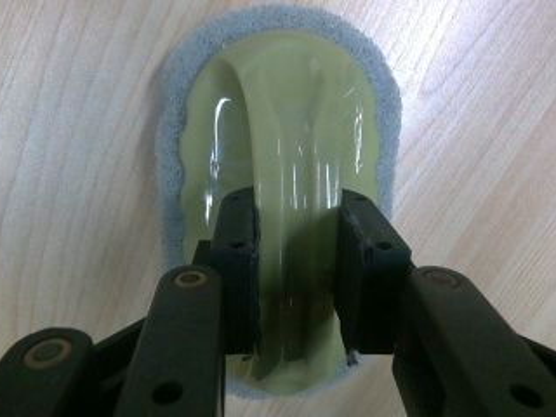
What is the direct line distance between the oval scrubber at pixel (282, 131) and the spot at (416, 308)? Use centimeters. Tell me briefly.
5.0 cm or so.
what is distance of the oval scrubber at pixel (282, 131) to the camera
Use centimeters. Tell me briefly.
The oval scrubber at pixel (282, 131) sits about 9.4 cm away.
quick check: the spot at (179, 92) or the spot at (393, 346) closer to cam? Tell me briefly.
The spot at (393, 346), I think.
